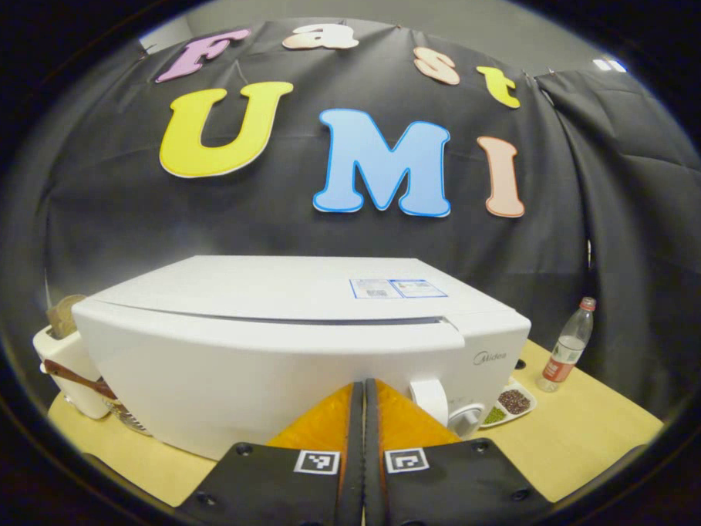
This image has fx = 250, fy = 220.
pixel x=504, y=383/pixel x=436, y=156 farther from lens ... pixel x=436, y=156
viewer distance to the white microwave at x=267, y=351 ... 0.132 m
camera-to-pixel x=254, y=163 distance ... 0.526 m
